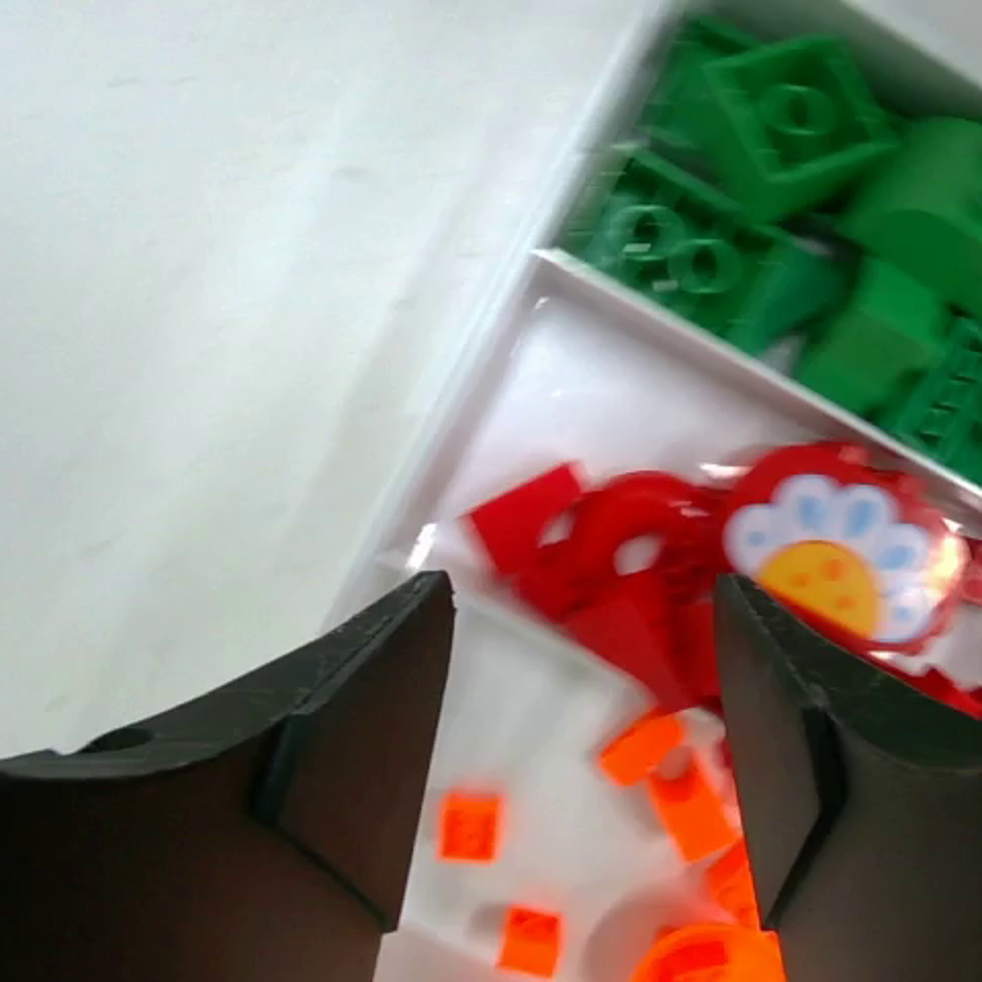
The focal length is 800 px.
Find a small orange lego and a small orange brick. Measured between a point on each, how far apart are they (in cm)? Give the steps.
Small orange lego: pixel (690, 809), depth ≈ 21.1 cm
Small orange brick: pixel (471, 817), depth ≈ 22.0 cm
Gap in the image plane ≈ 6.0 cm
Depth gap = 22.0 - 21.1 = 0.9 cm
Total distance = √(gap in the image plane² + depth gap²) = √(6.0² + 0.9²) = 6.1 cm
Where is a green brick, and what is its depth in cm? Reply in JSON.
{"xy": [966, 209], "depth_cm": 17.0}
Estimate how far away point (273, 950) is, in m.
0.077
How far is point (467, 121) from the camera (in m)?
0.220
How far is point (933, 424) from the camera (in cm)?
18.9
